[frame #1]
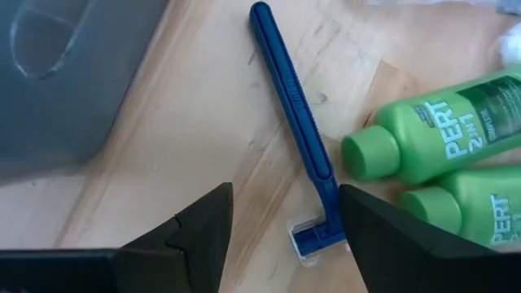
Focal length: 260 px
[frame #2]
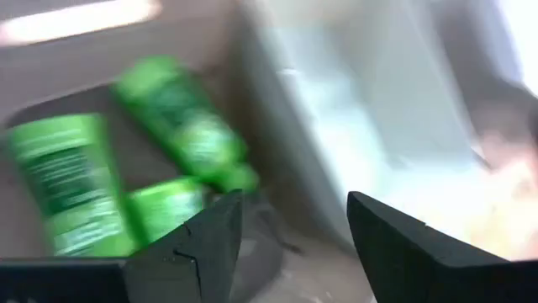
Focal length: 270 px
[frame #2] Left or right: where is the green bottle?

left

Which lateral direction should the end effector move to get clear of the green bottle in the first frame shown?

left

